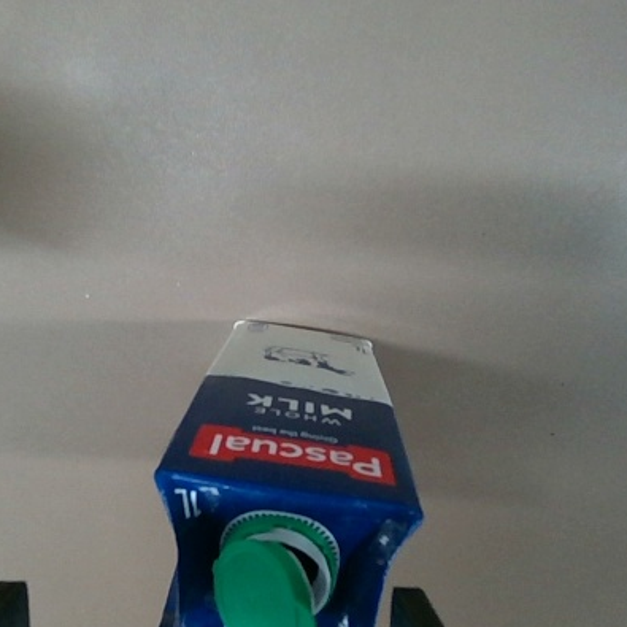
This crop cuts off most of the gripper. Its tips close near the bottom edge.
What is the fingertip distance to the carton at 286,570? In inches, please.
Approx. 1.3 in.
